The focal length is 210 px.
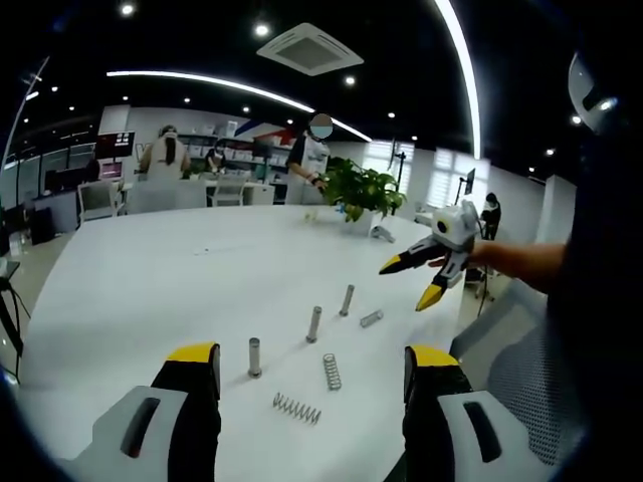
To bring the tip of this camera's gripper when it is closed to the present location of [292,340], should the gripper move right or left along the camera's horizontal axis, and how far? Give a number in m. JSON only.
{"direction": "left", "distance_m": 0.038}

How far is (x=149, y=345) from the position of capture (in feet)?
0.632

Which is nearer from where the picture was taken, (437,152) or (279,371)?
(279,371)

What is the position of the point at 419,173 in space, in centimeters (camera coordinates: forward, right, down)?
(464.3, 258.0, -191.1)

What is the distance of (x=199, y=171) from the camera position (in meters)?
3.042

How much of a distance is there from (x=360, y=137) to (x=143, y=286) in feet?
20.025

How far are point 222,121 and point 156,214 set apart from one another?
508.0cm

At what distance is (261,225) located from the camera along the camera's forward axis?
2.833 ft

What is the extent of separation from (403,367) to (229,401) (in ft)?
0.758

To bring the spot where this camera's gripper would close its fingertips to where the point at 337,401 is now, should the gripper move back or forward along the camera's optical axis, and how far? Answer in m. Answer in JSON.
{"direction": "forward", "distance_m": 0.078}

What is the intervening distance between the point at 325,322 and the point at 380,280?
244 millimetres

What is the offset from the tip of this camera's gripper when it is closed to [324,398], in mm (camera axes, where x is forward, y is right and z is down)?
(80, 5, 109)

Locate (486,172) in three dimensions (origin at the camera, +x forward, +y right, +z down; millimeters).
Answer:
(3495, 3942, -1787)

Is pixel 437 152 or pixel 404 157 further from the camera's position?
pixel 437 152

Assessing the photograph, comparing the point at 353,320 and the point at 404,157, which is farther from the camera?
the point at 404,157

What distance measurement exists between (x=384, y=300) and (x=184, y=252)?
505 mm

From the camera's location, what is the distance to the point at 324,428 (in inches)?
6.17

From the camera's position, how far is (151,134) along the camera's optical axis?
3436 mm

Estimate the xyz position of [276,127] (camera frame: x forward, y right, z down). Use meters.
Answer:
(5.105, -1.107, -3.383)

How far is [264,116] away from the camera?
476.5cm

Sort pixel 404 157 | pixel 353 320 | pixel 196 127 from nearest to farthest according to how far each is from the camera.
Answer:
1. pixel 353 320
2. pixel 404 157
3. pixel 196 127

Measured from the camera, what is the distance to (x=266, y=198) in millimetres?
3366

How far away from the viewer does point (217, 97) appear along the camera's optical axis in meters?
3.912

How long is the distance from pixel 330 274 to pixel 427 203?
497.7cm

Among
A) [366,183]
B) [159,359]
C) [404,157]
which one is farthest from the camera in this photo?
[404,157]

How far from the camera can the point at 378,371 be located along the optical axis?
243 millimetres

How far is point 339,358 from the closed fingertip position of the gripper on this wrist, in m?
0.173
